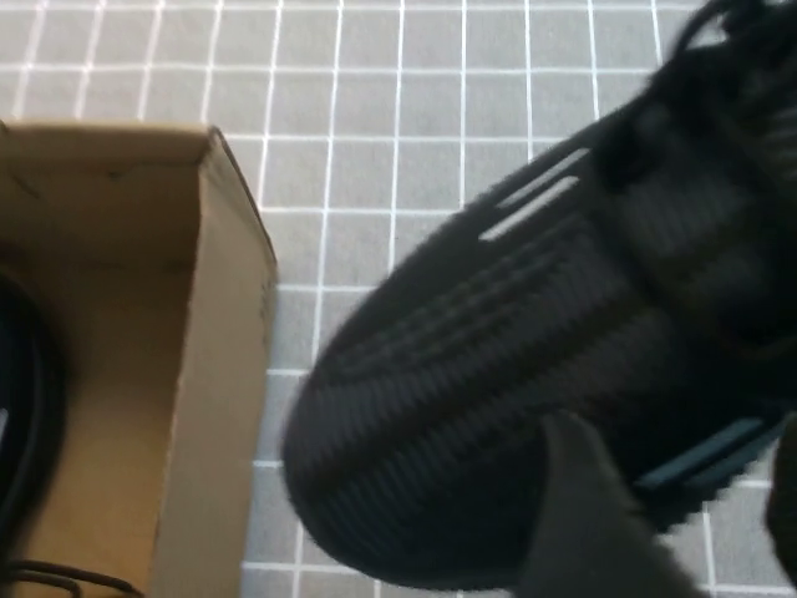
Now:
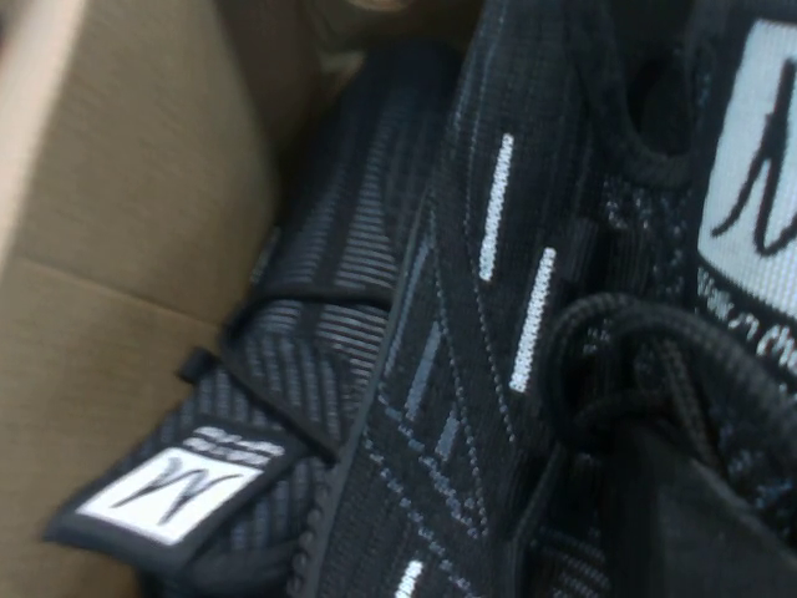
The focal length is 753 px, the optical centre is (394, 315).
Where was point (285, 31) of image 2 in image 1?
out of view
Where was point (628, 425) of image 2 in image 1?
on the gripper
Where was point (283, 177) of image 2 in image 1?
out of view
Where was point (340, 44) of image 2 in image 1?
out of view
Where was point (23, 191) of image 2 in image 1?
out of view
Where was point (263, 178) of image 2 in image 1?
out of view
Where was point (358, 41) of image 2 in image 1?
out of view
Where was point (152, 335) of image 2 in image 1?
out of view
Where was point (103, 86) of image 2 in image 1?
out of view
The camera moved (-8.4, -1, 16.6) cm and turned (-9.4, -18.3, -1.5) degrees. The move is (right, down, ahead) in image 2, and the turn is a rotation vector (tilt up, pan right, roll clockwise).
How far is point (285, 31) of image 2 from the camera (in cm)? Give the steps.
In image 1: out of view, so can't triangulate
Depth ≈ 27.5 cm
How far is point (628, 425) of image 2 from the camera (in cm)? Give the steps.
In image 1: it moves with the camera, so can't triangulate
Depth ≈ 10.6 cm
